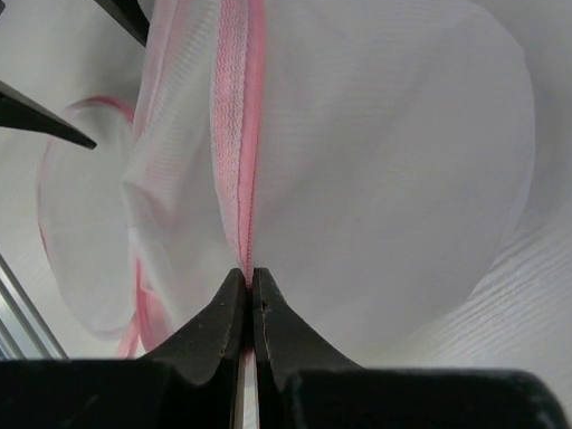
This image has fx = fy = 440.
Find the depth of the spot at (266,342).
8.6 cm

Is the spot at (167,269) more in the foreground than the spot at (438,417)?
no

From the camera, how far is the spot at (9,93)?
20.9 cm

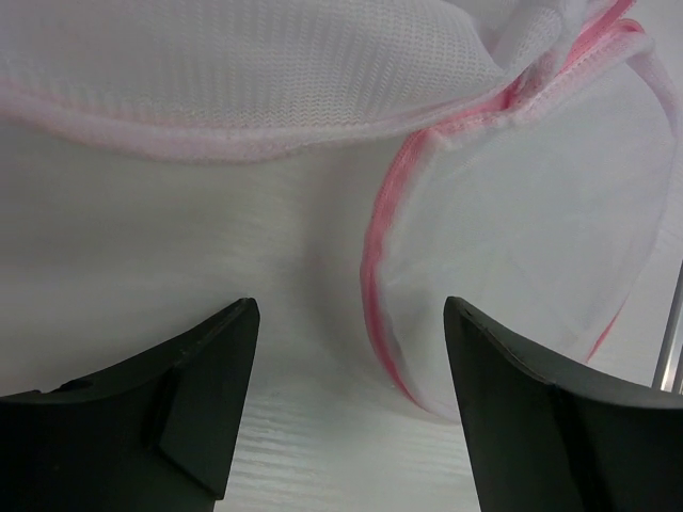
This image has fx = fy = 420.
Find the depth of the spot at (44,355).
12.9 cm

From the camera, how far is the spot at (540,379)?
7.8 cm

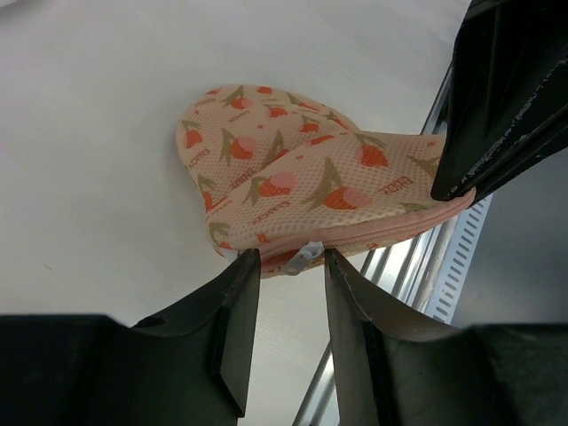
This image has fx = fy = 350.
Find the depth of the spot at (184,68).
36.9 cm

From the camera, how far is the spot at (231,232)?
17.4 cm

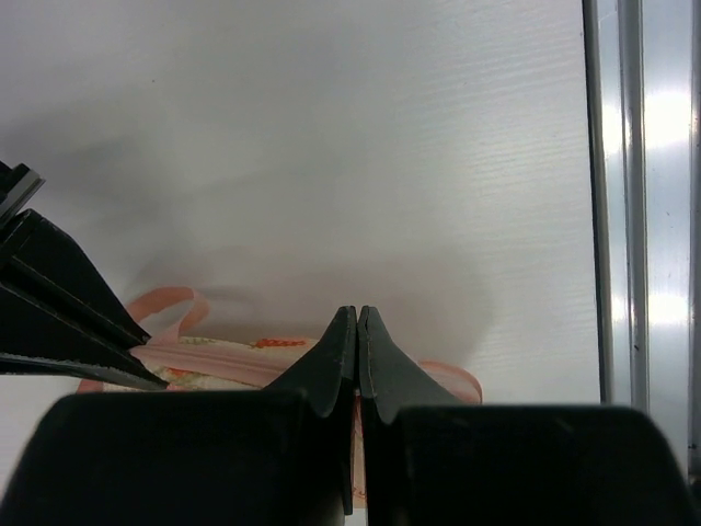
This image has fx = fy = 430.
Find the depth of the spot at (331,204).
24.1 cm

From the camera, how far is the spot at (96,332)?
17.3 cm

